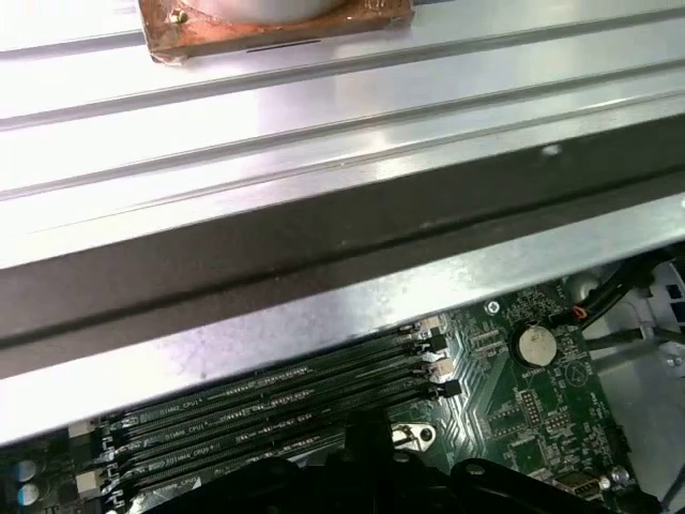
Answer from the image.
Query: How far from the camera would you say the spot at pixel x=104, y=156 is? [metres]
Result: 0.222
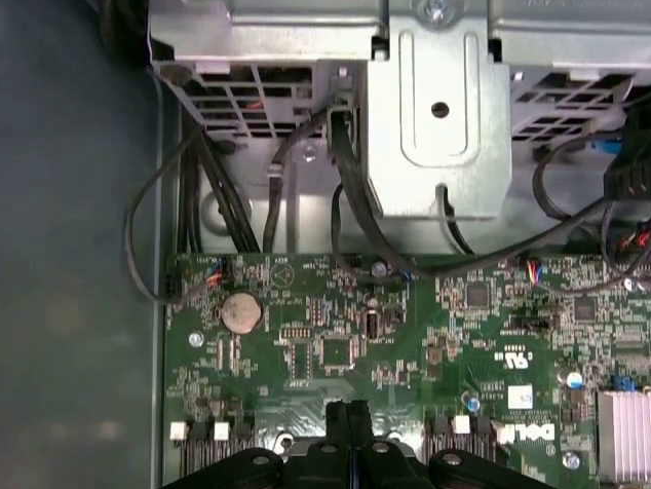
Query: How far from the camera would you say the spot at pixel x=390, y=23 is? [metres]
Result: 0.137
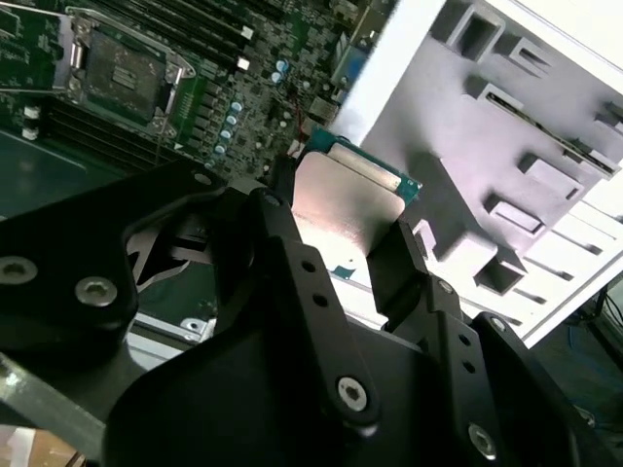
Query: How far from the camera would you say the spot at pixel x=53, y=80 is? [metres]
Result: 0.317
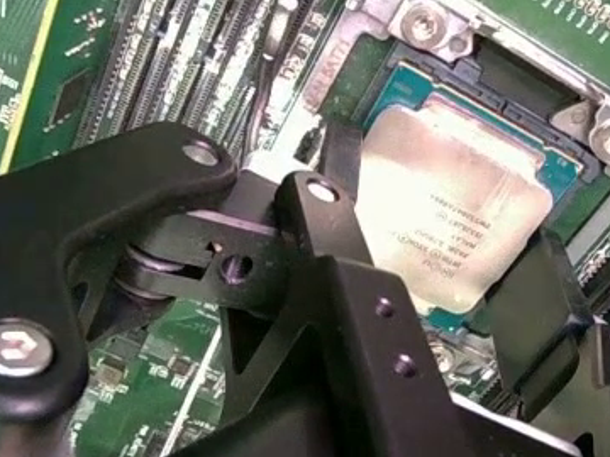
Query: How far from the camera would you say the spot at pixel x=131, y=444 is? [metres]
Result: 0.210
